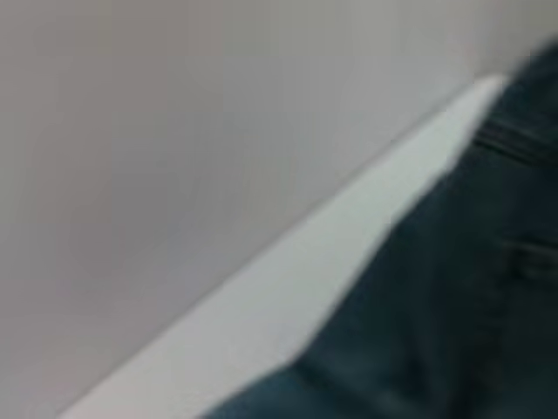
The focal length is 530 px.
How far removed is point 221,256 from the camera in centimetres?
38.0

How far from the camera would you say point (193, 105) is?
33.3cm

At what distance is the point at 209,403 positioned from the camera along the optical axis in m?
0.296

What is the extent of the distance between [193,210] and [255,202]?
0.055 meters

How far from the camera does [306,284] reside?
36.8 centimetres

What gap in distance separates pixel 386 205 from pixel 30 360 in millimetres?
277

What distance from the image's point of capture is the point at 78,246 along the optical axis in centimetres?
30.2

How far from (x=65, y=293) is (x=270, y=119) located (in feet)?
0.591

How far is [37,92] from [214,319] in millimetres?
180

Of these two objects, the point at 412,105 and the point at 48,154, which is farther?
the point at 412,105

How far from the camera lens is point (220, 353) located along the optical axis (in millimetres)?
330

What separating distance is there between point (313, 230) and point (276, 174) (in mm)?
60

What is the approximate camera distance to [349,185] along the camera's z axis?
0.470 m

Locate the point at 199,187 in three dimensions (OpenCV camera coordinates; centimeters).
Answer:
(-4.9, -1.6, 35.1)

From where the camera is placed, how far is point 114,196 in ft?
1.016

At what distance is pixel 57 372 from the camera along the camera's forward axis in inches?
12.14

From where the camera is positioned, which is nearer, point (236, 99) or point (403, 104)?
point (236, 99)

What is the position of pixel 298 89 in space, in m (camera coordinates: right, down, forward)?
(0.019, -0.091, 0.396)

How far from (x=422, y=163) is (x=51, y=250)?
0.321 m

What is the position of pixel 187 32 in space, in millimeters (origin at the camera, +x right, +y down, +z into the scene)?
(-51, -105, 313)
